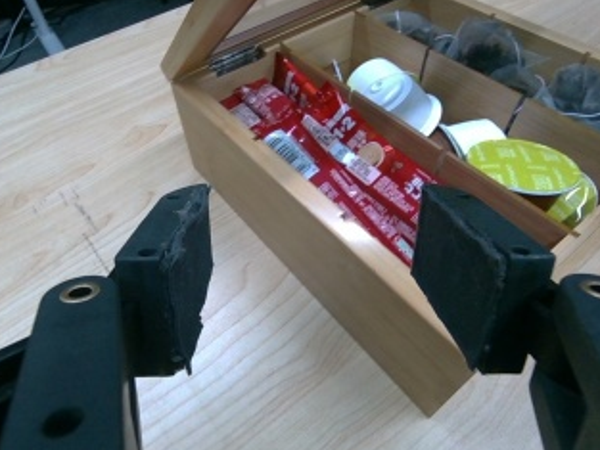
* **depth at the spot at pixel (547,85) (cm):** 28.2
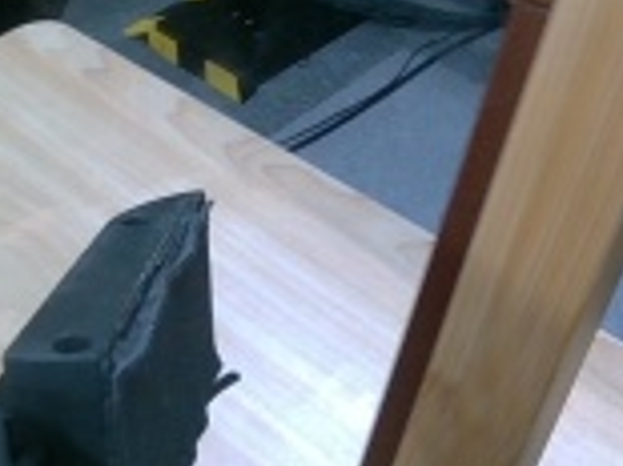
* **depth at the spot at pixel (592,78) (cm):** 10.6
